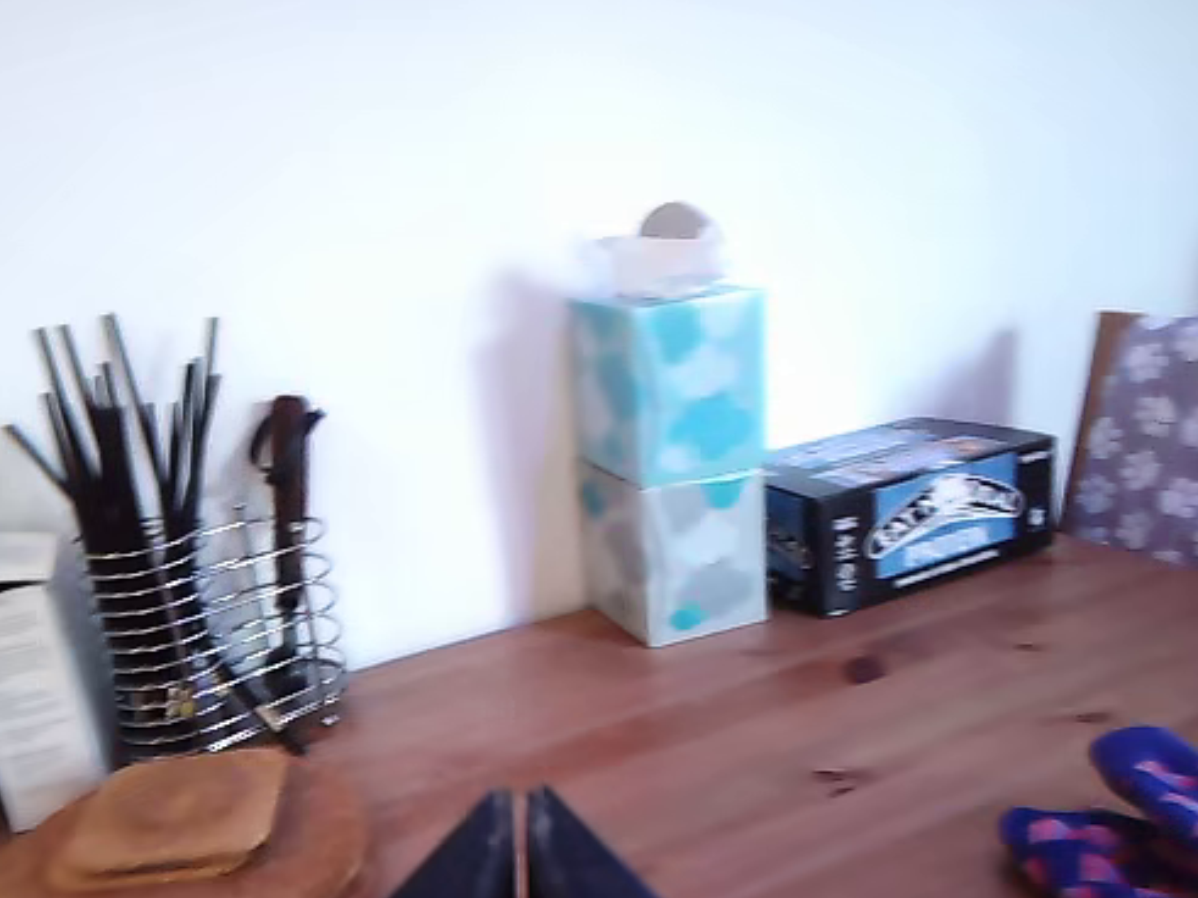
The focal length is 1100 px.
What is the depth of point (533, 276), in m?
0.794
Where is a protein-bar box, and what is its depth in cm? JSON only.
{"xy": [886, 511], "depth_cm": 80.7}
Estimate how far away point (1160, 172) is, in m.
1.039
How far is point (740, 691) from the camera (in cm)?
71.5
